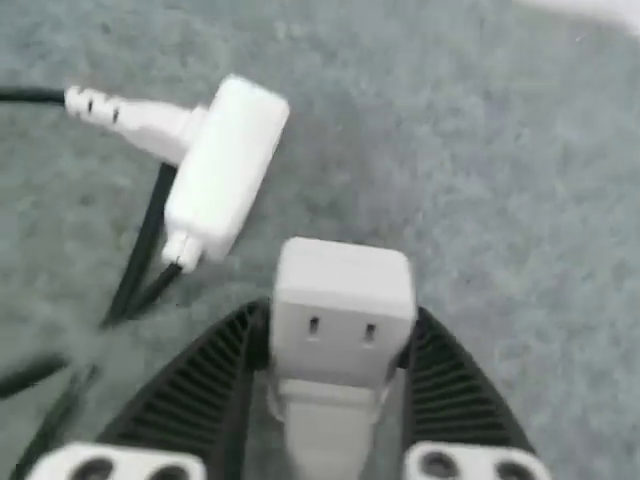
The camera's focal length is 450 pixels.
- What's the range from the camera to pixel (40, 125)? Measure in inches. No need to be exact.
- 5 inches
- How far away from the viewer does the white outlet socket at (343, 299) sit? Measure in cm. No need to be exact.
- 11 centimetres
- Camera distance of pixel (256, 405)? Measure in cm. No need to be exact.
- 14 centimetres
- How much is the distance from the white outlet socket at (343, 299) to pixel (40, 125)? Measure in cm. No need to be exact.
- 11 centimetres
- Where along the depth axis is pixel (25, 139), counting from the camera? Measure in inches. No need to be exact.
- 5 inches
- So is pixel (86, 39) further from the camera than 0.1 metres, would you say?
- yes
